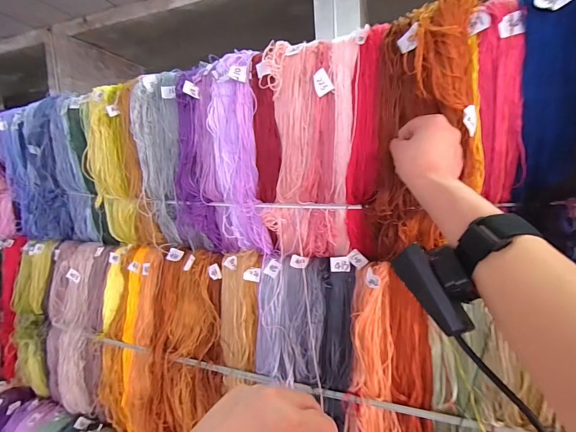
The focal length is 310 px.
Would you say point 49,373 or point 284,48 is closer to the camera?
point 284,48

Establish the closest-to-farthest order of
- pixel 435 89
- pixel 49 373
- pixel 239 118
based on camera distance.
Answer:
1. pixel 435 89
2. pixel 239 118
3. pixel 49 373

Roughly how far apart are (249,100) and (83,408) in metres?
0.672

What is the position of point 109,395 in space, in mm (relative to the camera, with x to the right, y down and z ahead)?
(-329, 330, 584)

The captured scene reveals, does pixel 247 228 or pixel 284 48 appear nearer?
pixel 284 48

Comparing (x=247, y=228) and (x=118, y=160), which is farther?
(x=118, y=160)

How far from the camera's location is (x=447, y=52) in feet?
1.023

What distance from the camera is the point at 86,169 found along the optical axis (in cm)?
57.4

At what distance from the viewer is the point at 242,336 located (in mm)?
472

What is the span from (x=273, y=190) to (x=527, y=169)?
0.305m

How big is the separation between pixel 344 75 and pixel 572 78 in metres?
0.229

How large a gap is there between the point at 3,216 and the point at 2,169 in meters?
0.136

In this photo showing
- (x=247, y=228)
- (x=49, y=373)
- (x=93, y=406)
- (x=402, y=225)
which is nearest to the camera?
(x=402, y=225)

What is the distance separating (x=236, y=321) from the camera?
47.4 centimetres

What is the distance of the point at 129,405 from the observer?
566mm

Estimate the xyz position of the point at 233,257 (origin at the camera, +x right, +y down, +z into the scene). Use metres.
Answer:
(-0.086, 0.065, 0.495)

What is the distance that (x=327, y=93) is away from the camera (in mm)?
392

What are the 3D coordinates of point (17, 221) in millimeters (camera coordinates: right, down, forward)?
(-660, 13, 758)

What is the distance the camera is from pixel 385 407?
15.56 inches

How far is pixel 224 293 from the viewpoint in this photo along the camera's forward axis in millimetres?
495

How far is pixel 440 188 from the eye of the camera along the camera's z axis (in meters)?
0.258

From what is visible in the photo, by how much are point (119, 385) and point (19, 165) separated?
52.7cm

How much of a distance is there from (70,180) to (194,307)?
1.245 ft
